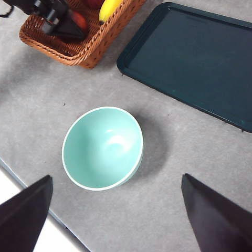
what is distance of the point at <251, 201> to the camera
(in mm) 294 millimeters
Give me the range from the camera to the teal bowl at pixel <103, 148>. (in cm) 37.9 centimeters
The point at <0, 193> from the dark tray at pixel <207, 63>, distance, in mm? 414 millimeters
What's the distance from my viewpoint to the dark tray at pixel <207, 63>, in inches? 14.9 inches
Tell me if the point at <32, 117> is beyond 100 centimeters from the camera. no
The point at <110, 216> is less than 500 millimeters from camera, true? yes
